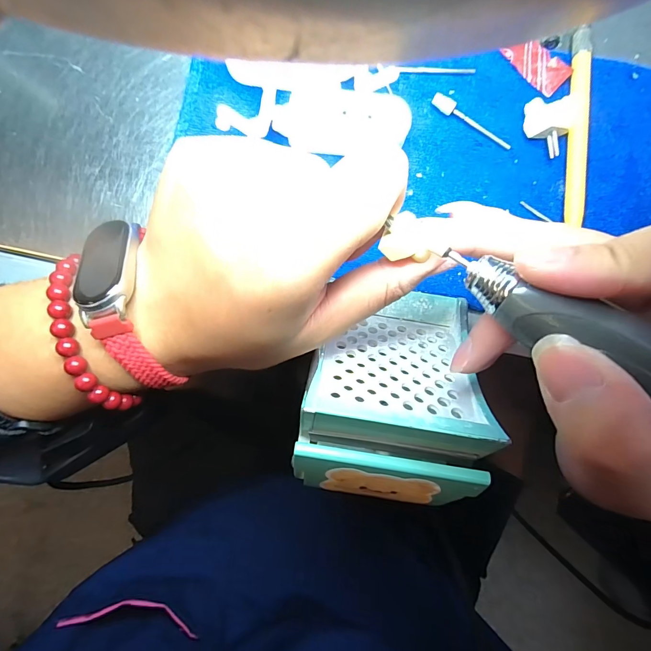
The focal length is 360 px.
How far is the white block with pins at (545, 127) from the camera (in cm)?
19.3
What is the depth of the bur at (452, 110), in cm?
19.6
